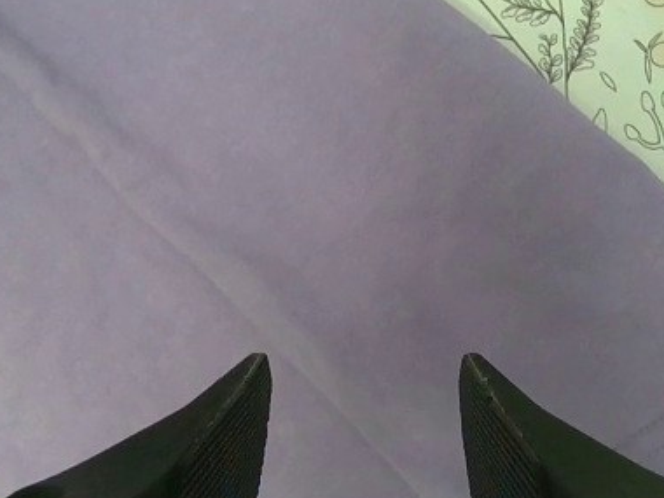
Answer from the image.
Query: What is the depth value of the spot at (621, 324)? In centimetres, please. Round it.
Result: About 19 centimetres.
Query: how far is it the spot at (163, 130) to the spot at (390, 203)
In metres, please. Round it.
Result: About 0.08 metres.
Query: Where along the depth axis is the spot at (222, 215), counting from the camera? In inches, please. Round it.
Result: About 9 inches.
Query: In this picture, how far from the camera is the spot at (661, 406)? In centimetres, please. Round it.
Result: About 19 centimetres.
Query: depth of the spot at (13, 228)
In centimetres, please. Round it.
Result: About 25 centimetres.
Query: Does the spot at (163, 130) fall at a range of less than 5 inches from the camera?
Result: No.
